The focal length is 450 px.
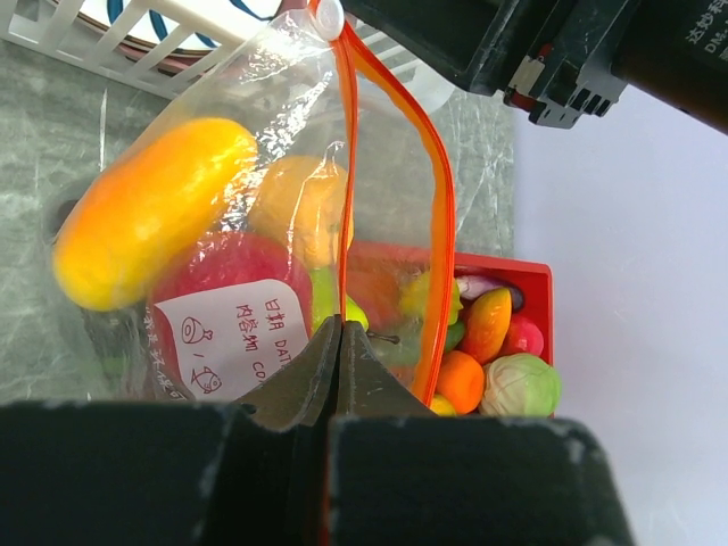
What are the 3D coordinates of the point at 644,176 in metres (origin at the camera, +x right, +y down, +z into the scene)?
(0.401, -0.141, 0.627)

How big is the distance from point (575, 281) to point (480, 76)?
2.098 feet

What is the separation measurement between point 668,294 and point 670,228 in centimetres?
9.0

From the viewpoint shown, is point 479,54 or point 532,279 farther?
point 532,279

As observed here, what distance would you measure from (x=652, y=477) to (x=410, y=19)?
2.311 ft

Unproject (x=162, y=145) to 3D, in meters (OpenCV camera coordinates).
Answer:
(-0.093, -0.061, 0.206)

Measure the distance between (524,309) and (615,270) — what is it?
0.496 feet

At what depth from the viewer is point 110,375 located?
299 mm

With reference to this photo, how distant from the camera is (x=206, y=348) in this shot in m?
0.184

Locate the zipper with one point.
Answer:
[449,239]

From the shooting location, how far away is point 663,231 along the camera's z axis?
60.9 centimetres

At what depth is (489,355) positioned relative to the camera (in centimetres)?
55.7

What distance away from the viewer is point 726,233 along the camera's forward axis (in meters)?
0.561

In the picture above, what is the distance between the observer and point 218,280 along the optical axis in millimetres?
190

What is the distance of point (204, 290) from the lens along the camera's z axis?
0.619 ft

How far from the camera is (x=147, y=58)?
25.6cm

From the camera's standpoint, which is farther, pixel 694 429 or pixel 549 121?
pixel 694 429

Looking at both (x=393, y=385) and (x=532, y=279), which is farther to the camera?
(x=532, y=279)
